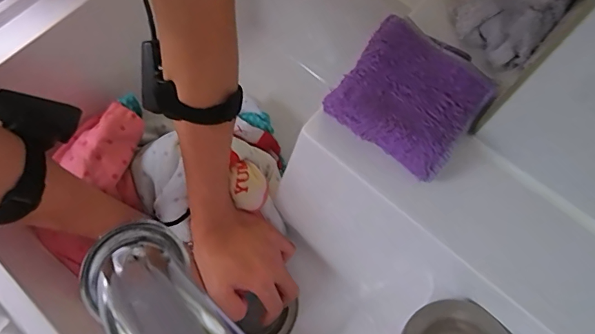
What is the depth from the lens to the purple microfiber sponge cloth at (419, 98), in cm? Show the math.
Edges: (362, 52), (466, 131)
Actual span across the line of sight: about 9.7 cm
Span in pixels = sqrt((466 - 362)^2 + (131 - 52)^2) = 131 px
Focal length: about 440 px
Depth = focal length * actual span / span in pixels = 440 * 9.7 / 131 = 32.6 cm
